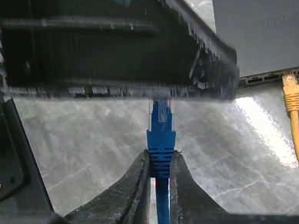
Q1. What's the range from the camera to the blue plug seen at column 162, row 133? No need to be exact.
A1. approximately 14 cm

Q2. Give the 3D distance separating the blue plug seen at column 162, row 133 and the spot at pixel column 145, row 107. No need to be exact.
A2. approximately 19 cm

Q3. Camera distance of the spot at pixel column 254, row 43? No need to be exact.
A3. approximately 27 cm

Q4. what depth is the table seen at column 250, row 171 at
No need to be exact.
A4. approximately 26 cm

Q5. If you stretched a string from the table seen at column 250, row 171 straight to the spot at pixel column 124, row 70, how long would it be? No need to be exact.
A5. approximately 19 cm

Q6. which one is more distant the spot at pixel column 19, row 209 or the spot at pixel column 124, row 70
A6. the spot at pixel column 19, row 209

Q7. How much farther into the scene does the spot at pixel column 145, row 107 lie than the spot at pixel column 221, row 82? No need to be exact.
A7. approximately 21 cm

Q8. closer to camera: the spot at pixel column 244, row 72 or the spot at pixel column 68, row 61?
A8. the spot at pixel column 68, row 61

